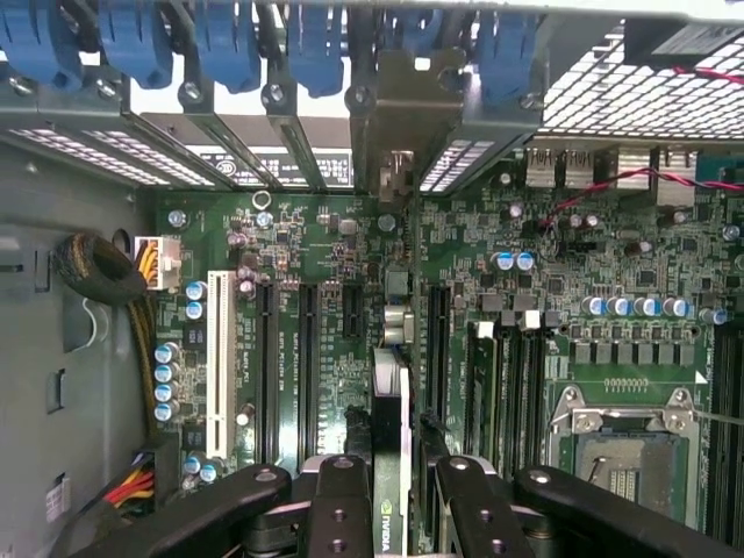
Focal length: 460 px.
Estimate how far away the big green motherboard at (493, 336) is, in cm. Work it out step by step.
Physical size ≈ 27.3 cm
Edges: (159, 312), (712, 353)
Size in pixels = √((712 - 159)² + (353 - 312)²) = 555 px
Depth = focal length · physical size / size in pixels = 460 · 27.3 / 555 = 22.6 cm
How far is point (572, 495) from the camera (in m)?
0.090
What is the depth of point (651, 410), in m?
0.224
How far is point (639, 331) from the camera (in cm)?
22.4
